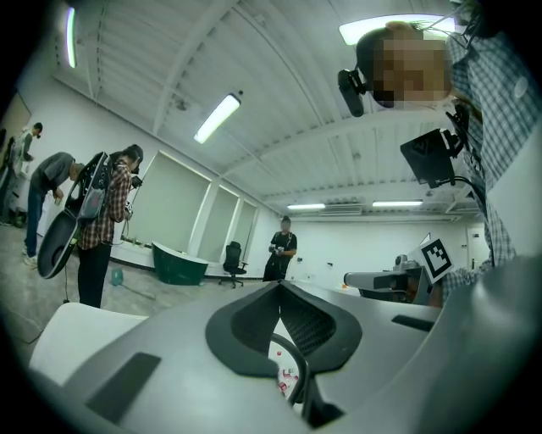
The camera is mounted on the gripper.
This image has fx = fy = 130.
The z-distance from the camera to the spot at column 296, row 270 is 170.8 in.
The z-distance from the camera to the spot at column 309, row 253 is 168.6 in.
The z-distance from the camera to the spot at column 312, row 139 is 66.7 in.
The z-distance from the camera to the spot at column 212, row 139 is 87.2 in.
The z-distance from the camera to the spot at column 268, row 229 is 184.0 in.
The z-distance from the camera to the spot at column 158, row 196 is 88.2 in.
